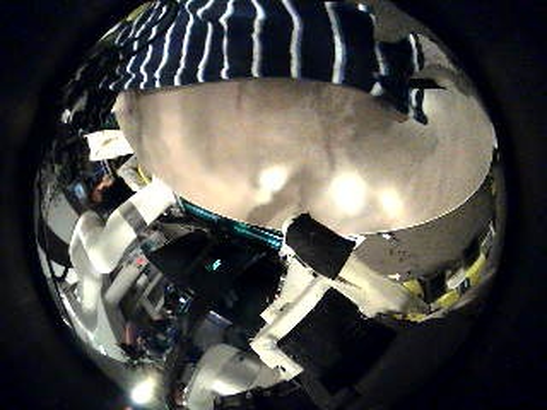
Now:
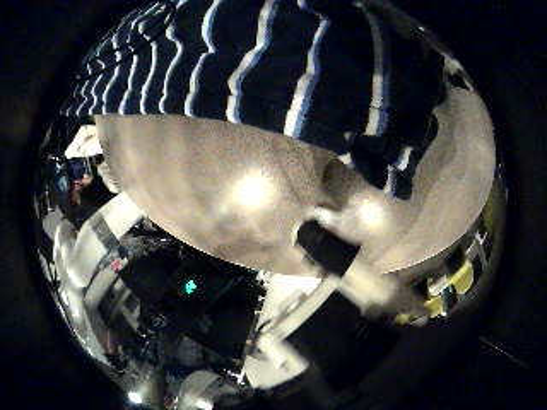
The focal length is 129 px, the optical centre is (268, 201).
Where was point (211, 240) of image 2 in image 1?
[242, 203]
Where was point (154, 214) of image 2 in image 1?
[188, 187]
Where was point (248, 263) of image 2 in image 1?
[277, 225]
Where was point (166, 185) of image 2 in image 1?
[206, 159]
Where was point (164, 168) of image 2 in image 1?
[206, 144]
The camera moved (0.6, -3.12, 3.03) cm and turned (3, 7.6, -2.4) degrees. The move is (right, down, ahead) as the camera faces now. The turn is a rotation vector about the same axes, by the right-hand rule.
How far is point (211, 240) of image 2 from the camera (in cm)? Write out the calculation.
In image 1: (242, 203)
Lens distortion: small
Without the rotation = (242, 203) rotated by (-3, -7.6, 2.4) degrees = (223, 208)
Shift in y = 208 - 240 = -32 px
Pixels from centre = 208 - 201 = 7 px
Depth = (focal length * move down - pixels from centre * move ahead) / shift = (129 * (-3.12) - 7 * 3.03) / (-32) = (-402.48 - 21.21) / (-32) = -423.69 / (-32) = 13.2 cm
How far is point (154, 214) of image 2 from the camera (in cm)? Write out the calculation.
In image 1: (188, 187)
Lens distortion: too large to triangulate
Estimated depth ≈ 14.3 cm
